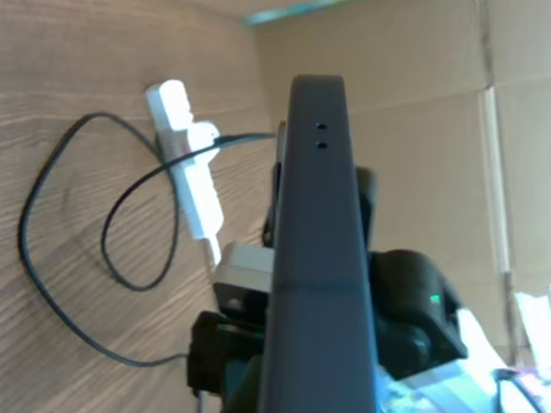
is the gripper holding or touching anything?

Can't tell from this view

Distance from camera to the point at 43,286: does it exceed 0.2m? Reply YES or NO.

YES

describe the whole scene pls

A dark grey bar with two small holes near its end runs up the middle, with black parts on both sides and a small green light on the right one. To the left is a wood-grain surface with a black cable and a white power strip. Plain tan panels fill the upper right, and a bright patch shows at the lower right.

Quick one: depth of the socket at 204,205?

0.622m

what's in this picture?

A long dark grey bar with black hardware around it, in front of a brown wood-grain surface with a white power strip and a looped black cable.

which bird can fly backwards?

Hummingbirds can fly backwards.

